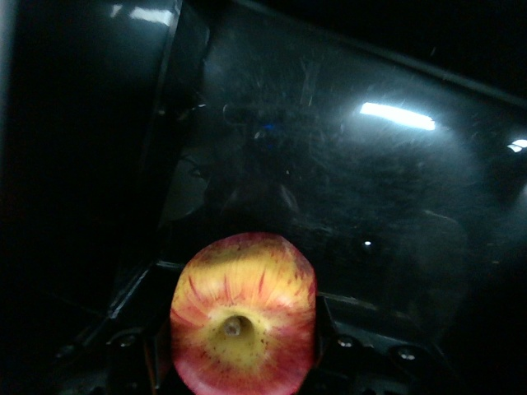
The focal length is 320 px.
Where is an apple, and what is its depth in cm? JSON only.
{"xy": [242, 312], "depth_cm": 12.1}
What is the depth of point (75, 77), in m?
0.109
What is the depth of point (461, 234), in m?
0.194
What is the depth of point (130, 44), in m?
0.129
